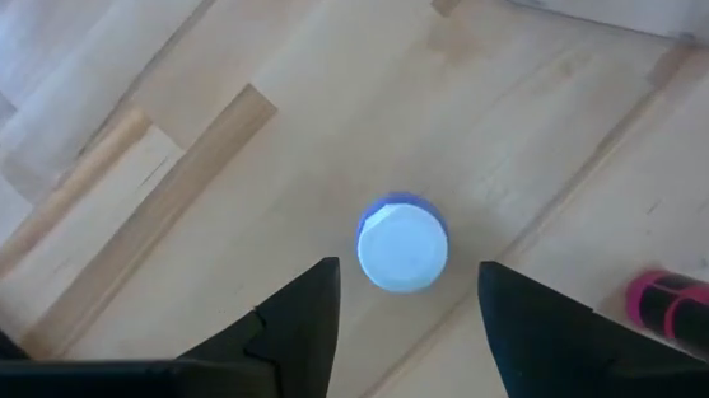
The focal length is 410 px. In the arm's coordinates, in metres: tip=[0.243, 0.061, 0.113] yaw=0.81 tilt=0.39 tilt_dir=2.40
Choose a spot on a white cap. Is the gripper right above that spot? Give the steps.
White cap: at (401, 237)
Where the gripper would land: (406, 270)
Offset right in the picture ~ -0.002 m
Offset up in the picture ~ 0.009 m
Picture right, in the arm's axes = (cos(yaw), sin(yaw)) = (cos(0.81), sin(0.81)) = (0.689, 0.724)
Picture up, in the arm's axes = (-sin(yaw), cos(yaw)) = (-0.724, 0.689)
Move = offset right * picture right + offset up * picture up = -0.002 * (0.689, 0.724) + 0.009 * (-0.724, 0.689) = (-0.008, 0.005) m
New position = tip + move = (0.243, 0.061) + (-0.008, 0.005) = (0.235, 0.066) m
Distance to move = sqrt((-0.008)**2 + 0.005**2) = 0.009 m
Lined up (within 0.02 m)? 0.009 < 0.02, so yes
